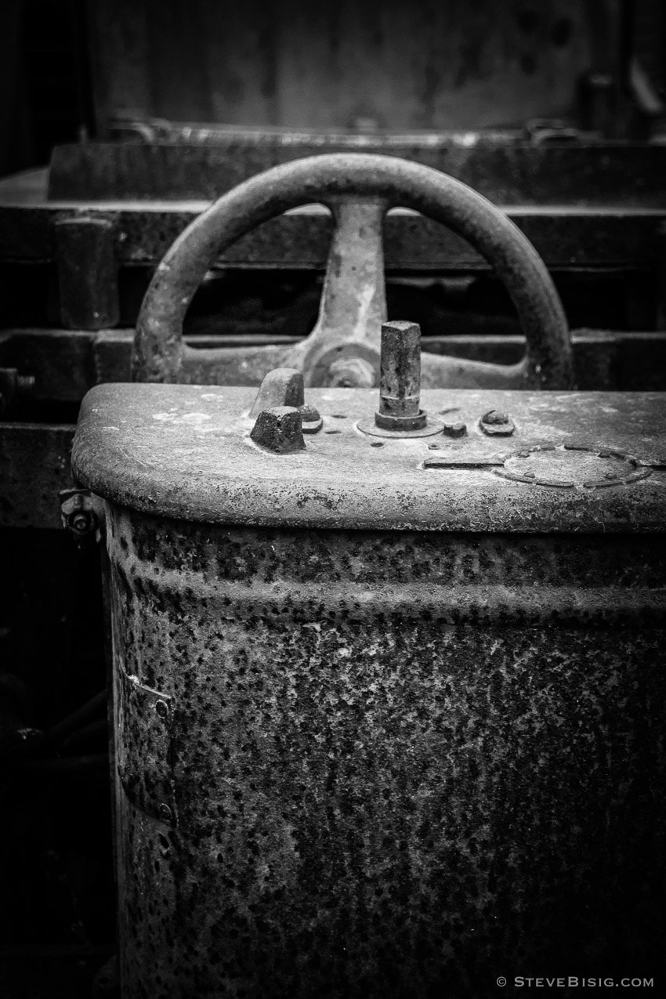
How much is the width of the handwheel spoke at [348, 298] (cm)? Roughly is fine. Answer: 6
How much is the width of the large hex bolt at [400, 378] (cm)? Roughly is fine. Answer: 3
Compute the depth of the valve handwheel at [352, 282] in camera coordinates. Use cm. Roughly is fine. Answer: 153
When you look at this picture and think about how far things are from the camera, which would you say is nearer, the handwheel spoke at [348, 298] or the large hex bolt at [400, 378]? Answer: large hex bolt
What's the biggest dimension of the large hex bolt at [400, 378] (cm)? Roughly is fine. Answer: 8
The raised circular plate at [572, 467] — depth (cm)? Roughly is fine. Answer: 116
